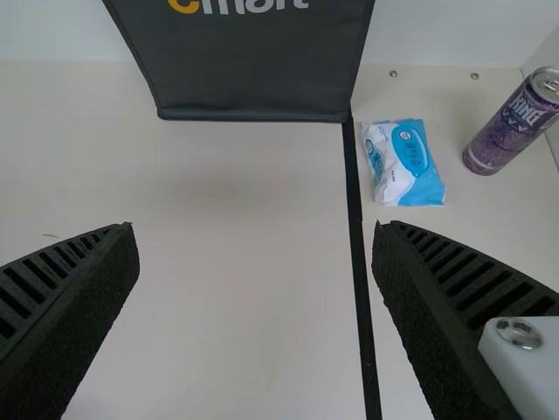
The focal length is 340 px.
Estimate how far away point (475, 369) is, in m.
0.060
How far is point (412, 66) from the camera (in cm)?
59.9
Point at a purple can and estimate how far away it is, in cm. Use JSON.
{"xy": [515, 122], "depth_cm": 40.5}
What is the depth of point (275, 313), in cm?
41.6
